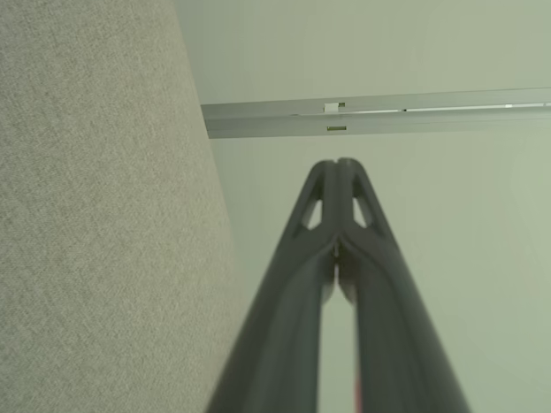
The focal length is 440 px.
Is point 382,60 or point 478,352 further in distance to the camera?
point 478,352

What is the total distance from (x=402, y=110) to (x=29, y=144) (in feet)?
1.972

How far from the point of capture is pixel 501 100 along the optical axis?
0.648 meters

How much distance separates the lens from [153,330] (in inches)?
12.93

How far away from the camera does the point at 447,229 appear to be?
0.799m

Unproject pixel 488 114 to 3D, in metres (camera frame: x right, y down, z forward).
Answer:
(0.348, -0.149, 0.665)

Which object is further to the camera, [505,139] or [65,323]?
[505,139]

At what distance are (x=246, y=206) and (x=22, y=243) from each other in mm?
638

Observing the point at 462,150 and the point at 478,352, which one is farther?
the point at 478,352

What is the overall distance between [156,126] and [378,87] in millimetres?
456

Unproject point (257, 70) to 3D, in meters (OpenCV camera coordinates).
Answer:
(-0.030, -0.224, 0.694)

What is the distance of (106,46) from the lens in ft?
0.853

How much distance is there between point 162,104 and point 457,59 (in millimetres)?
490

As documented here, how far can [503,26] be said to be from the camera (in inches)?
22.88

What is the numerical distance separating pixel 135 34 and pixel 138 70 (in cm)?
2.5

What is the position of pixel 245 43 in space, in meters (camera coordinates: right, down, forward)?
(-0.049, -0.261, 0.673)

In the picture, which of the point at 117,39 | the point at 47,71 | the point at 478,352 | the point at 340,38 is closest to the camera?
the point at 47,71

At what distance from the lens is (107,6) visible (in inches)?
10.18

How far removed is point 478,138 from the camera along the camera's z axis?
690 mm

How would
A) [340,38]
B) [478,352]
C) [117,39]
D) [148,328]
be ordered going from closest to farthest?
[117,39]
[148,328]
[340,38]
[478,352]

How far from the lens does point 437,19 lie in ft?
1.963

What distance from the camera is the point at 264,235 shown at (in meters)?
0.874

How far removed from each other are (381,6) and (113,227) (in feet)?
1.713
